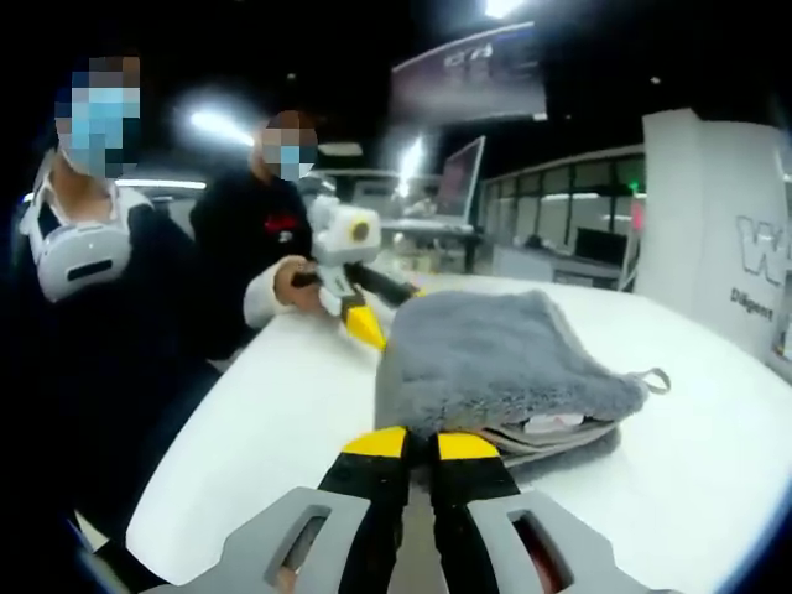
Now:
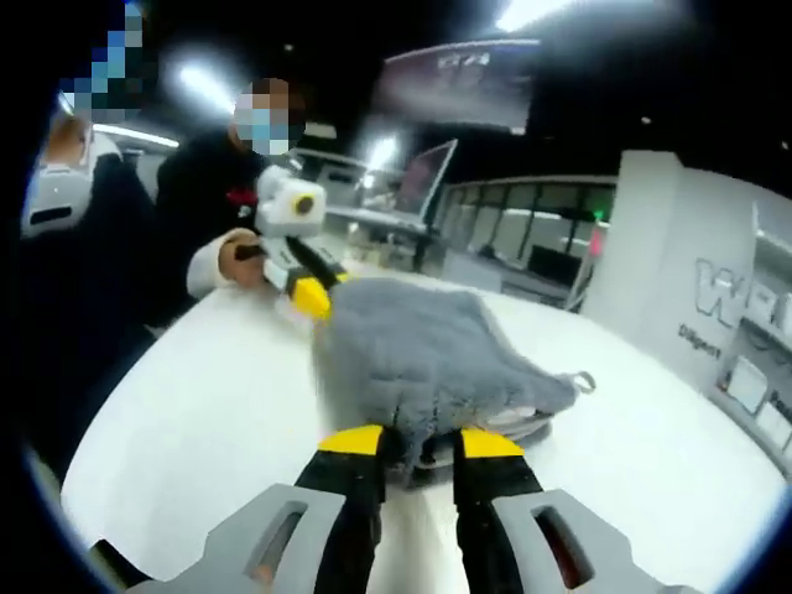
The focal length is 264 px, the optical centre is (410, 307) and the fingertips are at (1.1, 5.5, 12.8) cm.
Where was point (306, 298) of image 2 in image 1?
[358, 327]
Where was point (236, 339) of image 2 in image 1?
[304, 362]
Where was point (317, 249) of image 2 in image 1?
[382, 271]
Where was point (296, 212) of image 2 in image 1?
[353, 238]
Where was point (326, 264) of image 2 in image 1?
[396, 284]
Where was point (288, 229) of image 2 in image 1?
[348, 256]
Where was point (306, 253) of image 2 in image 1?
[370, 277]
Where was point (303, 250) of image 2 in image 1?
[367, 274]
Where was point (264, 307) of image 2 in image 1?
[326, 328]
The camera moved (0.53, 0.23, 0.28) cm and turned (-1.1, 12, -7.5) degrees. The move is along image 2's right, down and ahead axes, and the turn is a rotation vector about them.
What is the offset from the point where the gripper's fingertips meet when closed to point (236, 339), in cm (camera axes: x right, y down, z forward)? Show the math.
Match in image 1: (304, 362)
Lens distortion: too large to triangulate
Depth by eye: about 21.0 cm
Right of the camera: about -16.6 cm
Down from the camera: about 3.1 cm
From the fingertips = (right, down, depth) - fingertips = (-16.6, 3.1, 21.0) - (1.1, 5.5, 12.8) = (-17.7, -2.4, 8.2) cm
Would closing now pinch that exact spot? no
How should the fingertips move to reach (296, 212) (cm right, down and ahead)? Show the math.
Match in image 1: (353, 238)
Lens distortion: too large to triangulate
Depth by eye: about 26.4 cm
Right of the camera: about -13.0 cm
Down from the camera: about -10.8 cm
From the fingertips = (right, down, depth) - fingertips = (-13.0, -10.8, 26.4) - (1.1, 5.5, 12.8) = (-14.1, -16.3, 13.6) cm
Would closing now pinch that exact spot? no
